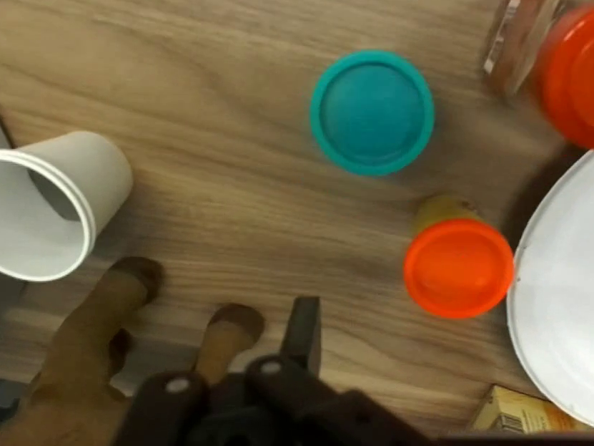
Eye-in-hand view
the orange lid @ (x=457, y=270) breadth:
1.9 in
